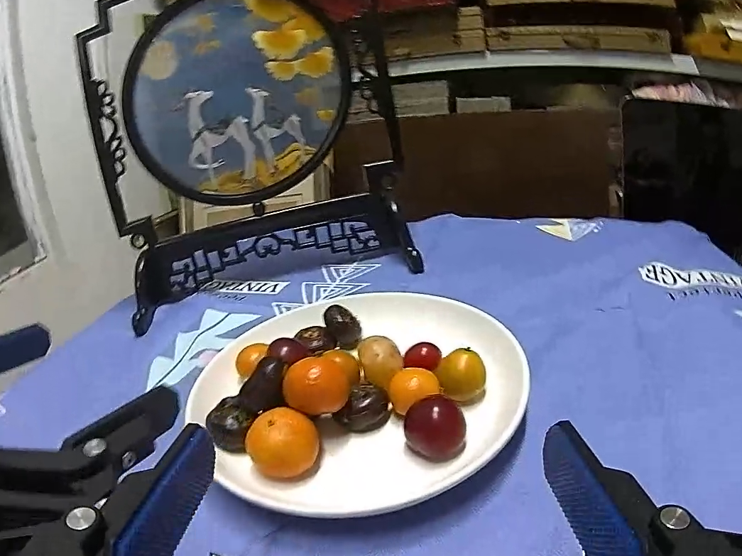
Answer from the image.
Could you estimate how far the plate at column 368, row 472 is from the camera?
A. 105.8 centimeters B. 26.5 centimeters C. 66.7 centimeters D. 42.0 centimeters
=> B
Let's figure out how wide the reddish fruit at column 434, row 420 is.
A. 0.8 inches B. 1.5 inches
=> B
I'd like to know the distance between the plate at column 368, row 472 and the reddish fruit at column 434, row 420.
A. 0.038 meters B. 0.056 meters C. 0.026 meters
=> B
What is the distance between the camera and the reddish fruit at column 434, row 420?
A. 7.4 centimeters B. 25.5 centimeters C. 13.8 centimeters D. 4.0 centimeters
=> B
